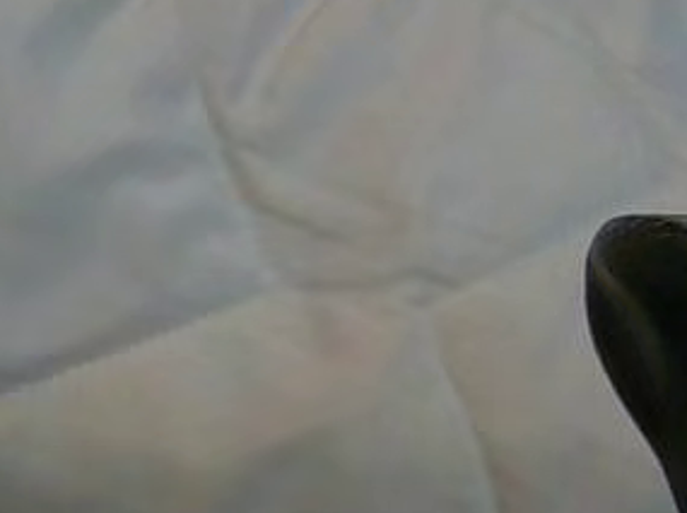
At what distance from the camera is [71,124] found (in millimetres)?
204

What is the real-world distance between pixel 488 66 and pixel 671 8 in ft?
0.237

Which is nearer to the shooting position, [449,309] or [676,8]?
[449,309]

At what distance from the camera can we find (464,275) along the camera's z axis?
0.759 feet

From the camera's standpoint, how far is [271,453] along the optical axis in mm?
218

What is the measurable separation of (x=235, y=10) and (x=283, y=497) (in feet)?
0.368

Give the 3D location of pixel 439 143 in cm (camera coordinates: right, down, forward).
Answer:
(2.3, -2.8, 23.8)

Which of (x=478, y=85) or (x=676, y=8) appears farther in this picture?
(x=676, y=8)

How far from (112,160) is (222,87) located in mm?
32

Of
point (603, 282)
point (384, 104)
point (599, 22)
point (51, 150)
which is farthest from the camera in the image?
point (599, 22)

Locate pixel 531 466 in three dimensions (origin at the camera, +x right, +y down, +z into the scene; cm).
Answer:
(4.2, 4.7, 23.3)

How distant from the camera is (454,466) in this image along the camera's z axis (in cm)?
22.8

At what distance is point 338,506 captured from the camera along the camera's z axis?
0.736 feet

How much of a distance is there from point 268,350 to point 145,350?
0.027 m

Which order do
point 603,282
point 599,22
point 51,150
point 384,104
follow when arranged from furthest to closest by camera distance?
point 599,22
point 384,104
point 51,150
point 603,282

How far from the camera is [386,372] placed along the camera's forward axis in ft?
0.732

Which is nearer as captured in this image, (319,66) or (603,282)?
(603,282)

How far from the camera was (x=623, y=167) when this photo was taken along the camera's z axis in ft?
0.841

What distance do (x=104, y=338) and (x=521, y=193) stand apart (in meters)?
0.106

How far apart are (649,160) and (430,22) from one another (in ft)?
0.219

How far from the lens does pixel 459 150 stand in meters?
0.239

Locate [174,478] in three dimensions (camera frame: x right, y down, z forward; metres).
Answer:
(-0.037, 0.048, 0.215)

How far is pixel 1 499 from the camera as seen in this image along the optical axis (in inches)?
8.37
